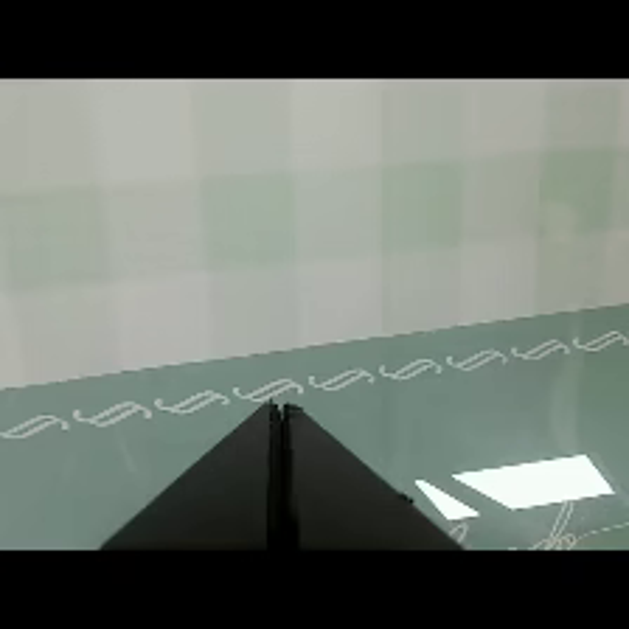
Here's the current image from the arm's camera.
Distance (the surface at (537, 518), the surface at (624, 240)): 0.153 m
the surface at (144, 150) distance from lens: 0.265 m
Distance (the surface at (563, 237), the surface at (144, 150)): 0.197 m
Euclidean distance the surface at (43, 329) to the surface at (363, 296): 0.138 m
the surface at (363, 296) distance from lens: 0.305 m
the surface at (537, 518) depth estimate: 0.363 m
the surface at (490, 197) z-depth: 0.306 m
